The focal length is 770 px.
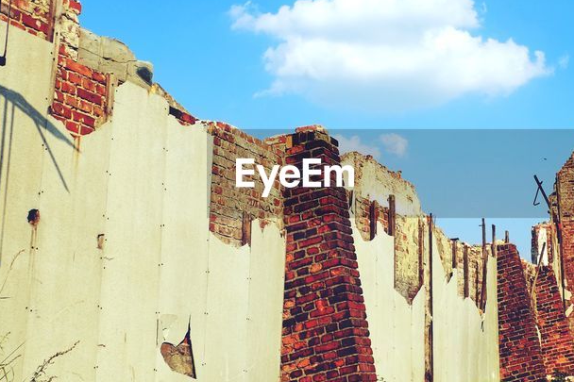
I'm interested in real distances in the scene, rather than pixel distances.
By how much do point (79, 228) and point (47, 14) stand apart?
156 cm

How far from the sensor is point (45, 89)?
5.68 metres

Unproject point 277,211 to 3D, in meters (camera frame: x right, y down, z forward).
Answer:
(-0.09, 0.21, 7.98)

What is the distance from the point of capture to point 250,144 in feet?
25.6

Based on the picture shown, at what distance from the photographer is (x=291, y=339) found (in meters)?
7.91

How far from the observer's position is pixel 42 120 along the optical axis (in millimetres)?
5631

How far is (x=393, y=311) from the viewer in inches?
385

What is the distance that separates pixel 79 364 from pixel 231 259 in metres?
1.97

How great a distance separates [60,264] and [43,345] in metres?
0.56

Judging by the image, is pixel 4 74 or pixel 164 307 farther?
pixel 164 307

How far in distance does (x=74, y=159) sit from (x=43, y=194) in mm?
383

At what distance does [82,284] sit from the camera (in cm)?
577

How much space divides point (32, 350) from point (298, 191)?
3452 millimetres

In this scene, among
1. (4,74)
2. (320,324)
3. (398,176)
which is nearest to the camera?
(4,74)

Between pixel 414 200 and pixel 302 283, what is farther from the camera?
pixel 414 200

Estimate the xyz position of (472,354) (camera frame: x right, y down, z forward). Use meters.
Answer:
(3.16, 2.79, 12.94)

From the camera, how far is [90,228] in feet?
19.4

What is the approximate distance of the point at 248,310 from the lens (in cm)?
743

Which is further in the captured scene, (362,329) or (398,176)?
(398,176)

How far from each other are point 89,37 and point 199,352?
9.00 ft

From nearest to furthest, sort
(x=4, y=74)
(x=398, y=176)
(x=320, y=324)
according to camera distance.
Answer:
1. (x=4, y=74)
2. (x=320, y=324)
3. (x=398, y=176)

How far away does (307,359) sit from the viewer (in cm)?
785

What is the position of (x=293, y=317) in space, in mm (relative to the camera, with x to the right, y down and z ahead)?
(77, 1285, 7938)
